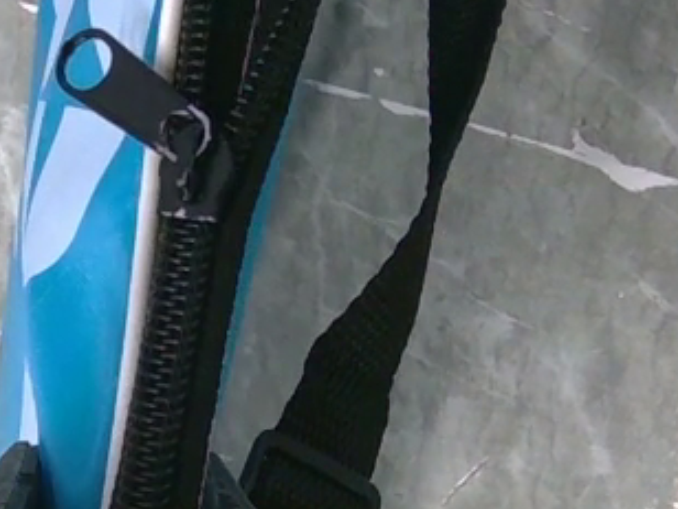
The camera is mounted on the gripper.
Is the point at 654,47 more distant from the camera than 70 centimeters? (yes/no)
no
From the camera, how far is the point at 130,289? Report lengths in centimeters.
11.0
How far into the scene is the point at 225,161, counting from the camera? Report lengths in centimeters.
10.8
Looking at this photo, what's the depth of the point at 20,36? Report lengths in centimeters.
31.7
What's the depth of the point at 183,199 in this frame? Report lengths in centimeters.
10.6
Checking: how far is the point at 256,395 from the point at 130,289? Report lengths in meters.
0.209
